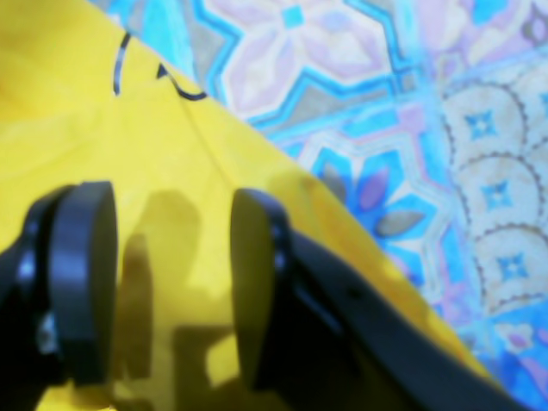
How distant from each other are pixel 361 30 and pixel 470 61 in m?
0.04

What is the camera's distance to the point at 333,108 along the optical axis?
20.4 cm

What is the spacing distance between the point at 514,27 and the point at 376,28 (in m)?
0.05

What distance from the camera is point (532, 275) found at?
216 millimetres

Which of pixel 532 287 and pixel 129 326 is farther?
pixel 532 287

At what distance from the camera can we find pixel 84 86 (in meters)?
0.18

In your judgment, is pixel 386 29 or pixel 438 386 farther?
pixel 386 29

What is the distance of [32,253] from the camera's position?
75mm

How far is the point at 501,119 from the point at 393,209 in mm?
56

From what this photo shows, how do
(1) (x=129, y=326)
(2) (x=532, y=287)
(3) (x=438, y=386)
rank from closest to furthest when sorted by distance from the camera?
(3) (x=438, y=386), (1) (x=129, y=326), (2) (x=532, y=287)

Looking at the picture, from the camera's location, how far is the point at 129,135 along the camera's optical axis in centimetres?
18.2

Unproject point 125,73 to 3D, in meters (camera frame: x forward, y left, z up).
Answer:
(0.186, 0.060, 0.053)

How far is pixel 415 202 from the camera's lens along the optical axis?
8.21 inches

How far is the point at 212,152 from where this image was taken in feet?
0.61

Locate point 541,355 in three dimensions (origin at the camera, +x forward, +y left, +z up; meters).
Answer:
(0.214, -0.105, -0.061)

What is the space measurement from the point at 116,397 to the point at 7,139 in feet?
0.36

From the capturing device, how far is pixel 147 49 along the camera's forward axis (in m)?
0.19

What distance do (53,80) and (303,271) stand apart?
146 mm

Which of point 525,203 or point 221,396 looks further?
point 525,203

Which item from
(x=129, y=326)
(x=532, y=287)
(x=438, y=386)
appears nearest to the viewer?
(x=438, y=386)

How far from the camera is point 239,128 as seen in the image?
0.19 meters

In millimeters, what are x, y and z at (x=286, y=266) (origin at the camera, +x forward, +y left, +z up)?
(87, -2, -11)

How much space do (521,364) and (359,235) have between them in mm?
85
